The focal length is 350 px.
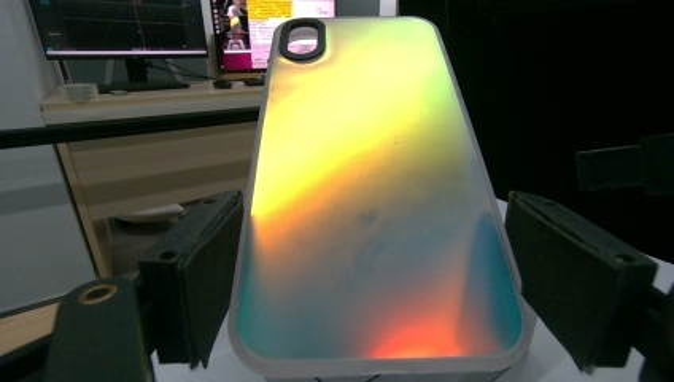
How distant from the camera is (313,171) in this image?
0.331 ft

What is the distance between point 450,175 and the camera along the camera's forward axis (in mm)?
99

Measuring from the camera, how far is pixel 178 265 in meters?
0.064

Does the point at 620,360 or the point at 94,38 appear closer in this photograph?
the point at 620,360

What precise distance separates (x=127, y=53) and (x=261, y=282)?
1677 mm

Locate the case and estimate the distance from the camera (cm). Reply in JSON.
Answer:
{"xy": [374, 198], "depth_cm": 9.5}

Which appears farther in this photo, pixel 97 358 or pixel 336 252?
pixel 336 252

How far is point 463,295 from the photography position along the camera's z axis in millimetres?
81

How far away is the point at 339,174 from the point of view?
10.0 centimetres

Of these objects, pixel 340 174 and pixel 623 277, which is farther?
pixel 340 174

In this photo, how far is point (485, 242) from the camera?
0.287 feet

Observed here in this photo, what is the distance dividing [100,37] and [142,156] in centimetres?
54.6

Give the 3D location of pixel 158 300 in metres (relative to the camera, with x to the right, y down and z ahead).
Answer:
(-0.034, 0.021, 0.066)

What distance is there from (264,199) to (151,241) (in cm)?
181.7

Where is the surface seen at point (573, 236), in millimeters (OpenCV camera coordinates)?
(53, 10, 76)

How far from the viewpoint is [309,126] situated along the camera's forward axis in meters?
0.118

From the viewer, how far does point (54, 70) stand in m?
1.391

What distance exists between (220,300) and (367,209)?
1.70 inches
